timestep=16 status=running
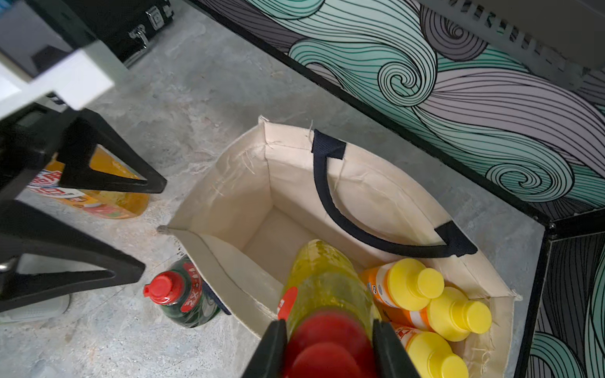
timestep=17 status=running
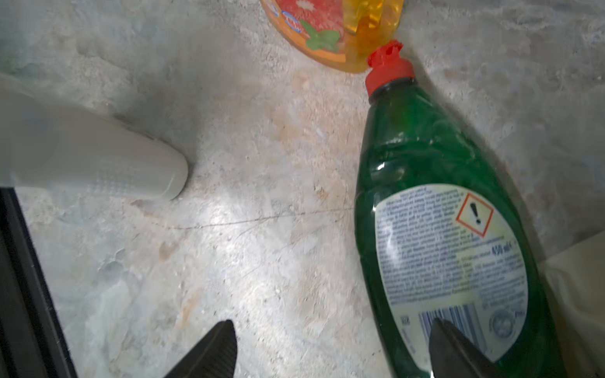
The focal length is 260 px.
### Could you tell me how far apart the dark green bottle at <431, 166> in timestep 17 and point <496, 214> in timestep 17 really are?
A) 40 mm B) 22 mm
A) 40 mm

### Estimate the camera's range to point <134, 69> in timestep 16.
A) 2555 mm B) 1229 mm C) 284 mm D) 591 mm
D) 591 mm

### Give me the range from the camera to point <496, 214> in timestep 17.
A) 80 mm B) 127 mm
B) 127 mm

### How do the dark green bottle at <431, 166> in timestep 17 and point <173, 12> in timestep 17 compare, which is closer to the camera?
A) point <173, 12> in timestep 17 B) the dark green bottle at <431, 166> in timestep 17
B) the dark green bottle at <431, 166> in timestep 17

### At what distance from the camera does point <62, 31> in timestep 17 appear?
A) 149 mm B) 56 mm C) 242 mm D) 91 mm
C) 242 mm

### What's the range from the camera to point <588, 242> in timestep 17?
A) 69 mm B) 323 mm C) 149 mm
C) 149 mm

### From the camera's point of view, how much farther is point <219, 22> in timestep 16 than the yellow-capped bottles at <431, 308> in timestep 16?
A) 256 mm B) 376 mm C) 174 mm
B) 376 mm

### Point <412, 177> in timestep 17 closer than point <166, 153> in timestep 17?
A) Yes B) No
A) Yes

